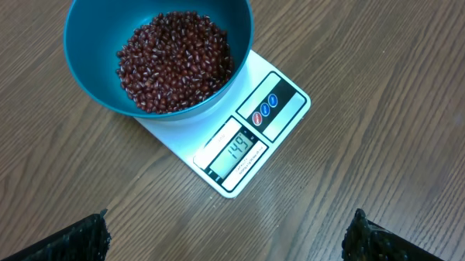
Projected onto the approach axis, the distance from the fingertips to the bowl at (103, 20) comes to 212 mm.
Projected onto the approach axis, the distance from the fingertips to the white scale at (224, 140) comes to 181 mm.
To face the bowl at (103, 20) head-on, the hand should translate 131 mm to the left and 70 mm up.
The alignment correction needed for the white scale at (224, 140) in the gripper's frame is 7 mm to the left and 52 mm down.
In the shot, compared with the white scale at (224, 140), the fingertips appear lower.
